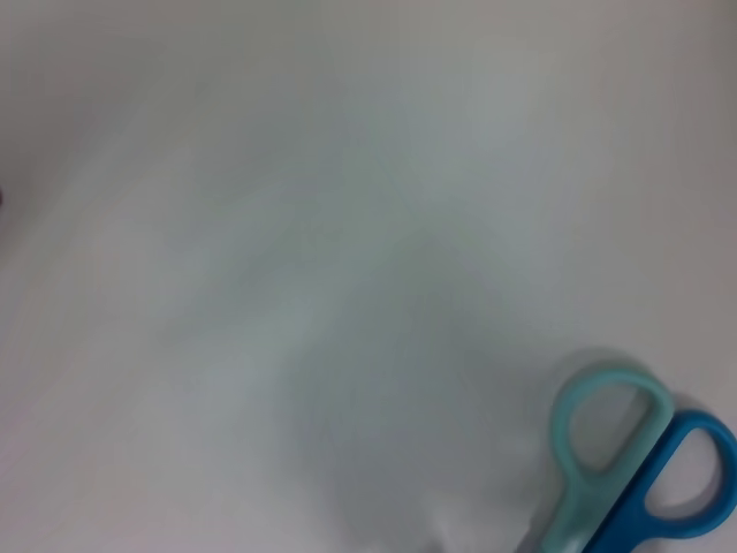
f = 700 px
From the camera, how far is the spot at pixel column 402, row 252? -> Somewhere near 19.7 centimeters.
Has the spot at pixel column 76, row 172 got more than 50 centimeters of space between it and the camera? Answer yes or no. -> no
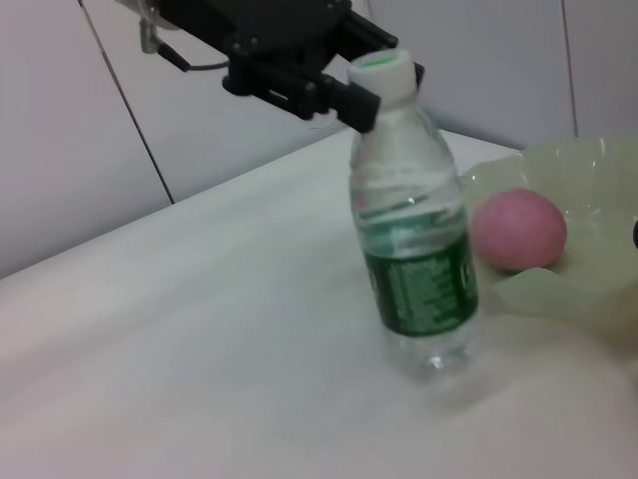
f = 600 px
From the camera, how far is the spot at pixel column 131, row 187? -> Somewhere near 81.6 centimeters.
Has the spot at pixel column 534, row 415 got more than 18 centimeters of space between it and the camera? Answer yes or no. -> yes
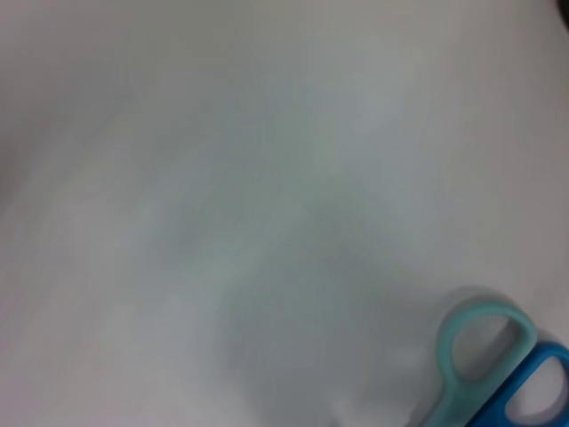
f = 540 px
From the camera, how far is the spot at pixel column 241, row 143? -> Somewhere near 19.6 centimeters.
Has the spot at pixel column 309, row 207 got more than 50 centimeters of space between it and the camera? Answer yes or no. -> no
